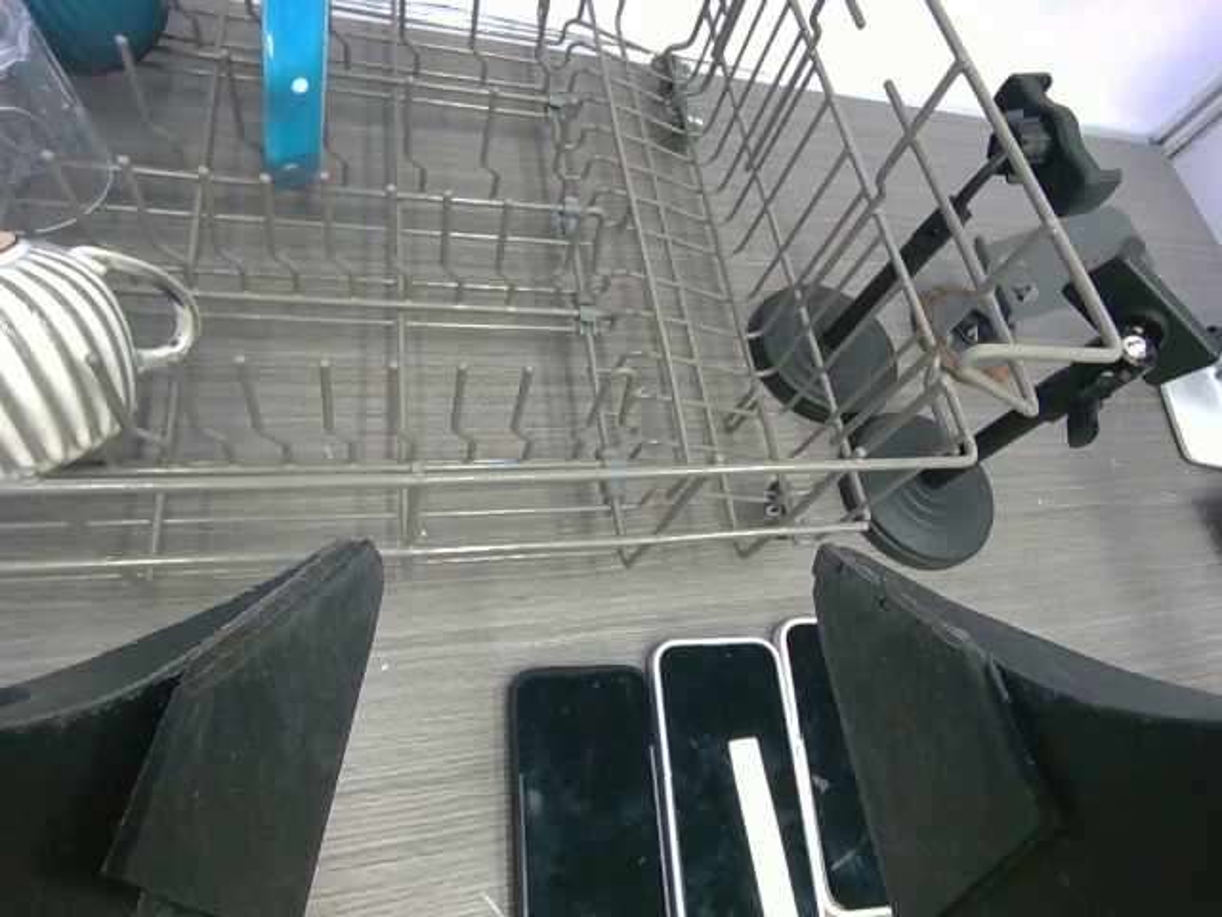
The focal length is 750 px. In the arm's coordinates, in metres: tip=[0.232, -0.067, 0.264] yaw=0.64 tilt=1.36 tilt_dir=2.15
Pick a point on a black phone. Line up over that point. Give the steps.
Black phone: at (587, 830)
Spot straight below the gripper: (466, 730)
Offset right in the image ≈ 0.059 m
Offset up in the image ≈ -0.044 m
Image right, in the arm's axes = (cos(yaw), sin(yaw)) = (cos(0.64), sin(0.64)) = (0.802, 0.597)
Image up, in the arm's axes = (-sin(yaw), cos(yaw)) = (-0.597, 0.802)
Move = offset right · image right + offset up · image up = 0.059 · (0.802, 0.597) + (-0.044) · (-0.597, 0.802) = (0.074, 0.000) m
Goal = tip + move = (0.232, -0.067) + (0.074, 0.000) = (0.306, -0.067) m
Length of the move = √(0.074² + 0.000²) = 0.074 m
Lined up before the move (within 0.02 m)? 0.074 ≥ 0.02, so no
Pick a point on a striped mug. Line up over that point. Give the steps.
Striped mug: at (69, 358)
Spot straight below the gripper: (466, 730)
Offset right in the image ≈ -0.166 m
Offset up in the image ≈ 0.107 m
Image right, in the arm's axes = (cos(yaw), sin(yaw)) = (cos(0.64), sin(0.64)) = (0.802, 0.597)
Image up, in the arm's axes = (-sin(yaw), cos(yaw)) = (-0.597, 0.802)
Move = offset right · image right + offset up · image up = -0.166 · (0.802, 0.597) + 0.107 · (-0.597, 0.802) = (-0.197, -0.013) m
Goal = tip + move = (0.232, -0.067) + (-0.197, -0.013) = (0.035, -0.080) m
Length of the move = √((-0.197)² + (-0.013)²) = 0.197 m
Lined up before the move (within 0.02 m)? 0.197 ≥ 0.02, so no
